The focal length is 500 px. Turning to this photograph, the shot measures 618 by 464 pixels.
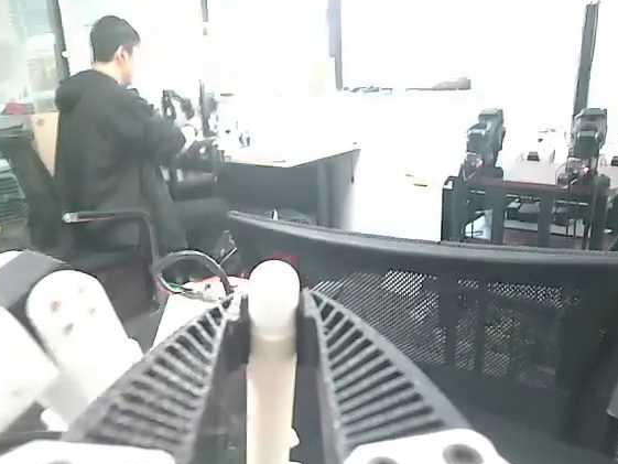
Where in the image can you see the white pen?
(273, 387)

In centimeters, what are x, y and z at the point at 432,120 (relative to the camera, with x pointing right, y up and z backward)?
(53.7, 48.5, -216.8)

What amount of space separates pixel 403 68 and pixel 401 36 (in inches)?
5.33

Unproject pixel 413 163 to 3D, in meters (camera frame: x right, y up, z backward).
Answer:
(0.475, 0.310, -2.261)

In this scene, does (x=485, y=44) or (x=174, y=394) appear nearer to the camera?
(x=174, y=394)

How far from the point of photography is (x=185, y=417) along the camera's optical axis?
8.6cm

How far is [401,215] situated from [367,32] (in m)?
0.859

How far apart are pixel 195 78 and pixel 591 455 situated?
9.355ft

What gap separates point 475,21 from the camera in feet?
6.421

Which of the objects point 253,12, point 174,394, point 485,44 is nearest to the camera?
point 174,394

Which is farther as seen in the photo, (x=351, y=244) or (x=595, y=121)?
(x=595, y=121)

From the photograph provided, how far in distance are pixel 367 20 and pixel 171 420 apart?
241.2 cm

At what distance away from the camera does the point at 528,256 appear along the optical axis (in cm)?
51.3

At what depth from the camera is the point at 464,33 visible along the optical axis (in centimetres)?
199.5

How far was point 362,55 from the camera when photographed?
91.28 inches

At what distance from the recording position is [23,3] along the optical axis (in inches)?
105.65

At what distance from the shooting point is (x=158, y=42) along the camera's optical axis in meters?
2.889

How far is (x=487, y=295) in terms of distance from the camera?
0.540 metres
